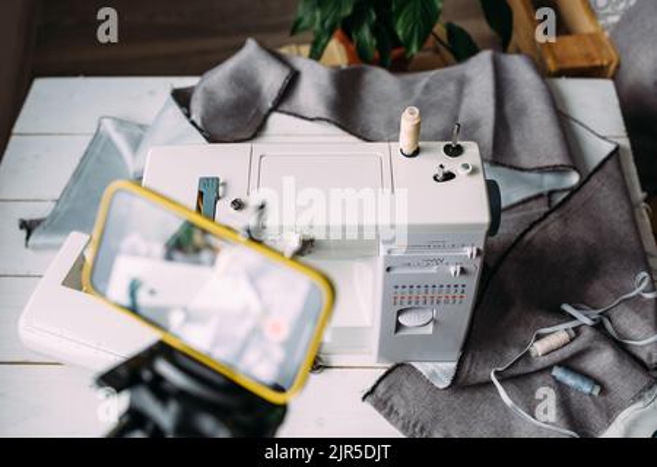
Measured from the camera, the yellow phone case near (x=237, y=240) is 56.8 cm away.
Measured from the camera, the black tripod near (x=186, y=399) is 64.5 cm away.
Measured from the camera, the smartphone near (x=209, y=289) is 60.0 cm away.
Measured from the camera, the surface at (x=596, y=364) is 73.3 cm away.
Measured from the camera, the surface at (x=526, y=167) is 81.2 cm away.
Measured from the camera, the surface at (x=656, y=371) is 73.6 cm away.
